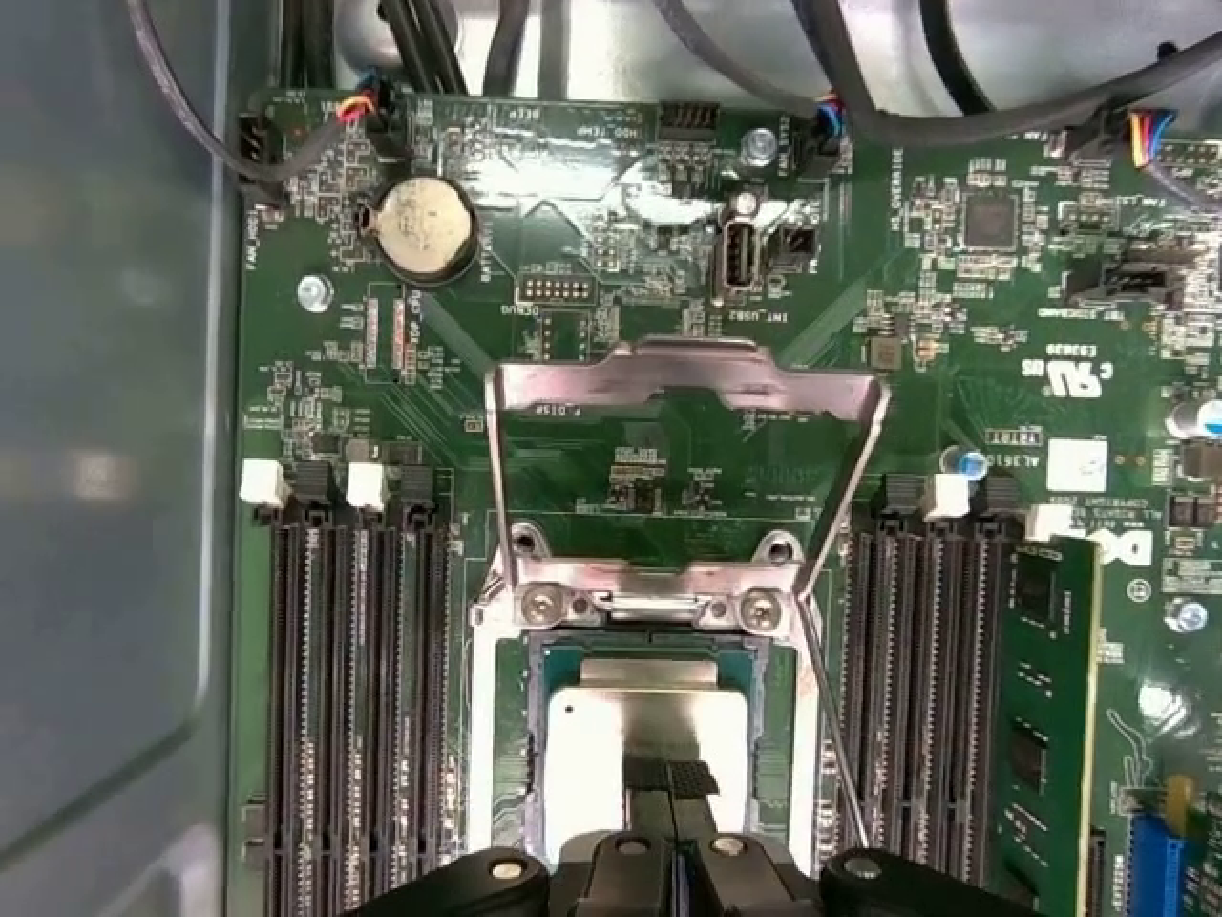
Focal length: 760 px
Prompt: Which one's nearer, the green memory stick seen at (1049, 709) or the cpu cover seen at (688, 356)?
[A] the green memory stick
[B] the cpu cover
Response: [B]

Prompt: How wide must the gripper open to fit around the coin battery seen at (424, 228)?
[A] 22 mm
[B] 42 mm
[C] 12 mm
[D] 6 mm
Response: [A]

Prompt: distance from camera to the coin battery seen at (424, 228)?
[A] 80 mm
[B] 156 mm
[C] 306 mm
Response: [B]

